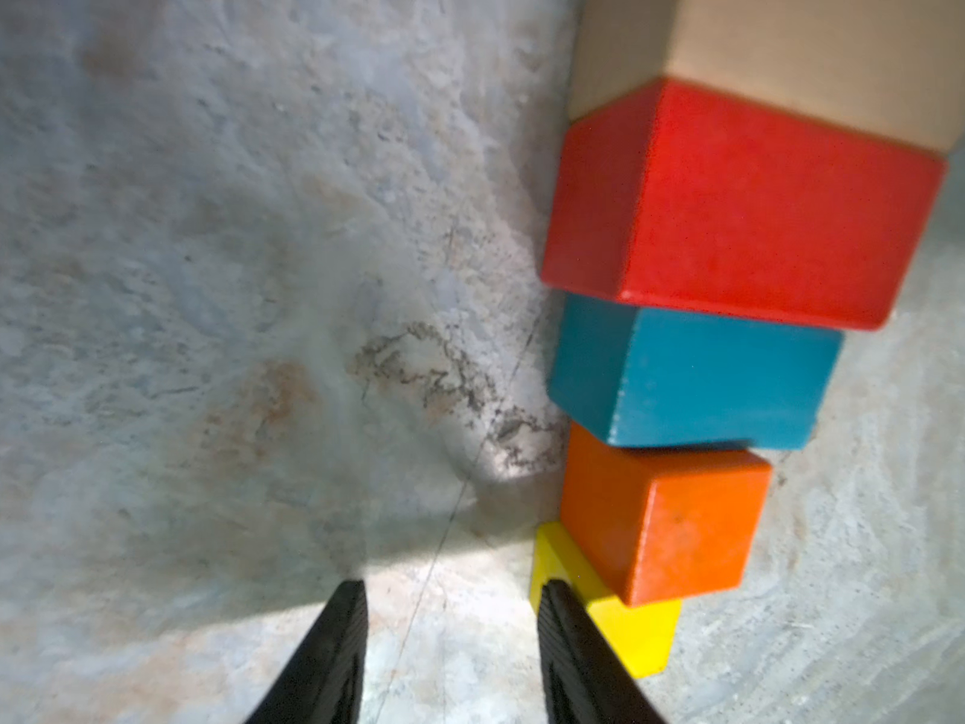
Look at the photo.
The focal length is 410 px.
Q1. To keep the yellow block at (635,629) in the shot while discarding one half, right or left, which half goes?
A1. left

Q2. Should the camera swing left or right to bring the teal block at (664,378) toward the centre of the view?
A2. right

